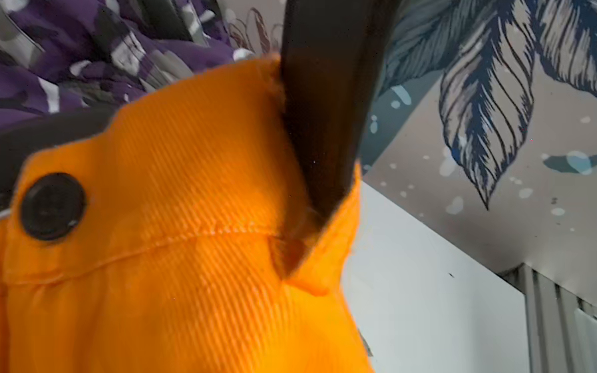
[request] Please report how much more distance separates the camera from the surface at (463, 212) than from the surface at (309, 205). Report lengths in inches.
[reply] 22.2 inches
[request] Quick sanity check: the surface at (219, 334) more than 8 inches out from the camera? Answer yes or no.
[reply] no
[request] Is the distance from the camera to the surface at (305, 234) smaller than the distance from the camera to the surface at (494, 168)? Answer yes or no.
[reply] yes
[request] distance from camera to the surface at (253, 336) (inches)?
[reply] 3.7 inches
